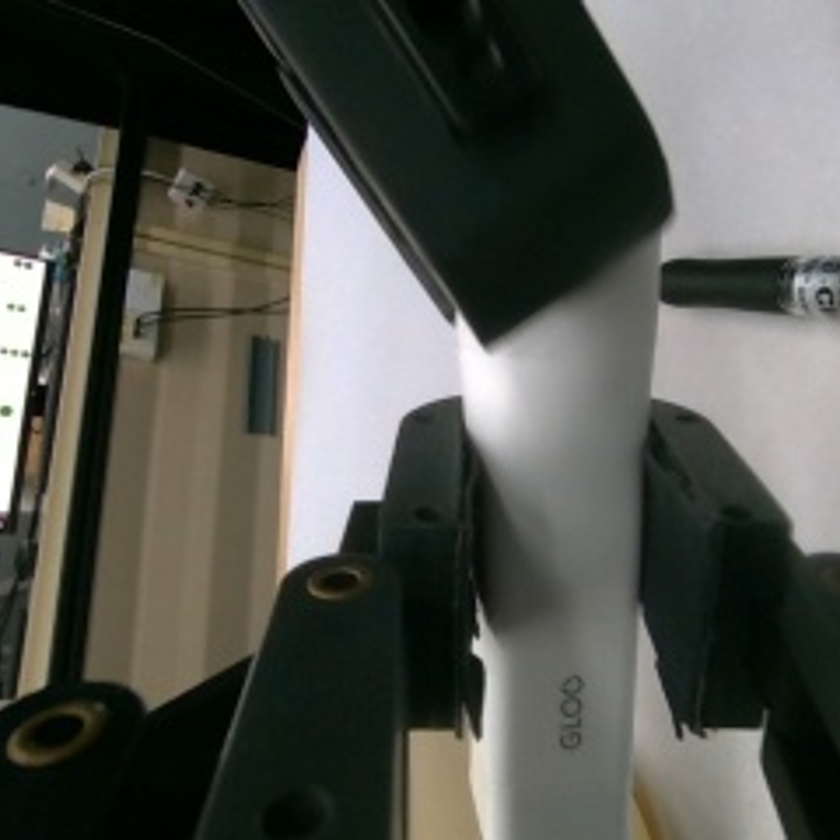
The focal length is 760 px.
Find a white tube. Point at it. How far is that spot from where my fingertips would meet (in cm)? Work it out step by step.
Where the fingertips would meet: pixel (535, 470), depth ~ 11.4 cm
White tube: pixel (558, 376), depth ~ 8.1 cm
Ahead = object depth - fingertip depth = 8.1 - 11.4 = -3.3 cm
Right of the fingertips ~ 0.0 cm
Down from the fingertips ~ -1.2 cm
Distance = sqrt(ahead**2 + right**2 + down**2) = sqrt((-3.3)**2 + 0.0**2 + (-1.2)**2) = 3.5 cm
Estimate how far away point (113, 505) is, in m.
1.36
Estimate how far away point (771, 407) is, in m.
0.16
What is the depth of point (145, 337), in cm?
147.2
